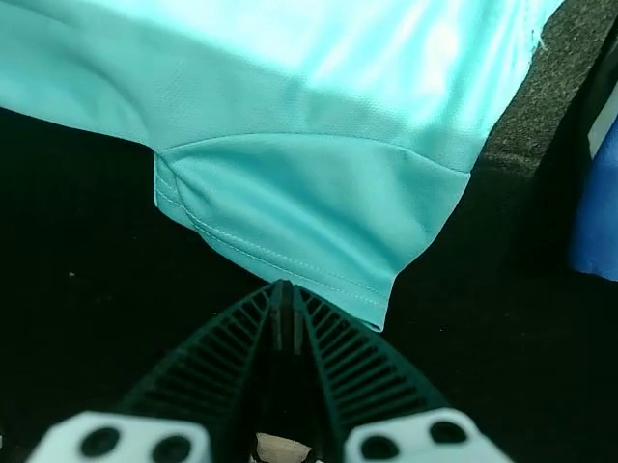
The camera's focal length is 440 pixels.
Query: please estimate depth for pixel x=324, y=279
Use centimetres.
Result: About 22.9 cm from the camera.
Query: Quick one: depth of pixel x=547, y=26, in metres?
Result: Approximately 0.187 m.
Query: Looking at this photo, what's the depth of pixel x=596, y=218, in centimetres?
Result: The camera is 16.6 cm from pixel x=596, y=218.
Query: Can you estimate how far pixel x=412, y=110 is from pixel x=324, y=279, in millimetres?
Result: Approximately 94 mm.
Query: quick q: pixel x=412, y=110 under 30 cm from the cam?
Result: Yes
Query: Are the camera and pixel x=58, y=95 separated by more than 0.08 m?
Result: Yes
